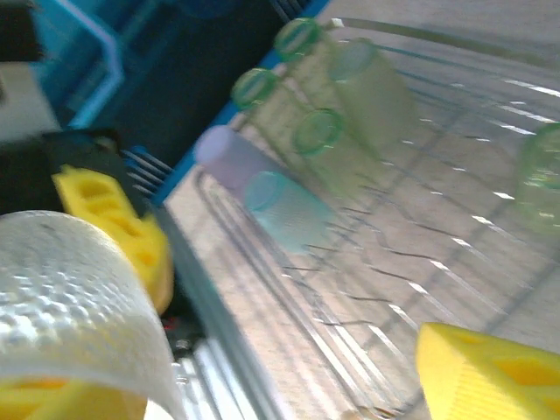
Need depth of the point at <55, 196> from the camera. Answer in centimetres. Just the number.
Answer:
15
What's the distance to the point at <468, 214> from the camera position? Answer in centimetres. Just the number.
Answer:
37
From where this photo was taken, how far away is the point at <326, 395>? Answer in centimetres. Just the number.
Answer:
37
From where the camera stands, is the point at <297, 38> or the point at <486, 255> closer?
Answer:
point at <486, 255>
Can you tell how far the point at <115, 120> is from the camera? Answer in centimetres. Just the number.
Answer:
69
